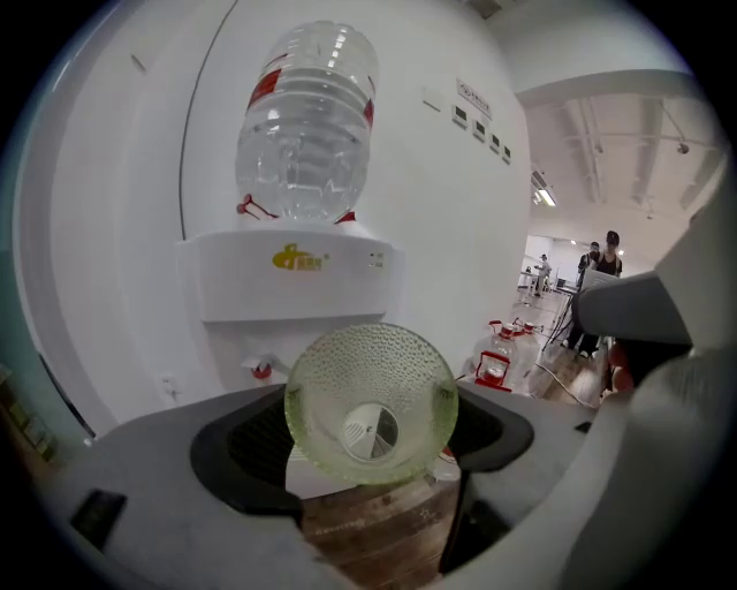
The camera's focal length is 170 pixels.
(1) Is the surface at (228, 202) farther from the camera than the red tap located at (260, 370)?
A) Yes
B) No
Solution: A)
